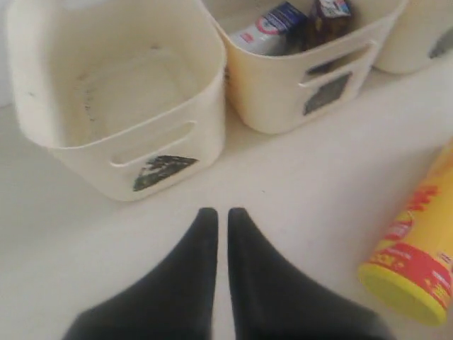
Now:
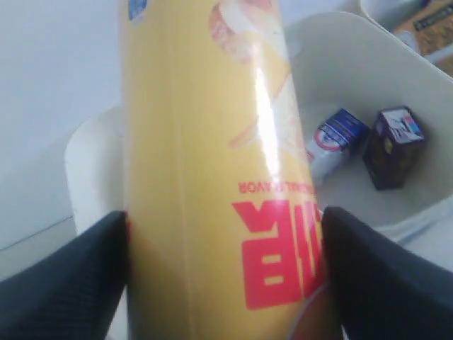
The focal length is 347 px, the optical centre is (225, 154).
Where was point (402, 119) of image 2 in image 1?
[334, 2]
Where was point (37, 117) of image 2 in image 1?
out of view
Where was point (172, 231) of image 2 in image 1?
out of view
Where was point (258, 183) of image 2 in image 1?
out of view
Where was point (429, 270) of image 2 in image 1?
on the gripper
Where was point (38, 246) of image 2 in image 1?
out of view
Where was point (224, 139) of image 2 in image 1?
out of view
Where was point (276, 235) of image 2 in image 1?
out of view
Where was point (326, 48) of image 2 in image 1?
out of view
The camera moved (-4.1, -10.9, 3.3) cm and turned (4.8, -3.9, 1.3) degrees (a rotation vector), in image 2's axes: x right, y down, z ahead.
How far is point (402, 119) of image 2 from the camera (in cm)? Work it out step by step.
Match in image 1: (334, 2)
Lens distortion: small
With the camera's turn undone = (334, 2) rotated by (-4.8, 3.9, -1.3) degrees = (353, 30)
Shift in y = 30 - 119 = -89 px
Pixels from centre = 30 - 154 = -124 px
Depth = (focal length × move down - pixels from centre × move ahead) / shift = (347 × (-10.9) - (-124) × 3.3) / (-89) = (-3782.3 - (-409.2)) / (-89) = -3373.1 / (-89) = 37.9 cm
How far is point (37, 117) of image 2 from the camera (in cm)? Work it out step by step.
Match in image 1: out of view, so can't triangulate
Depth by eye ≈ 36.0 cm
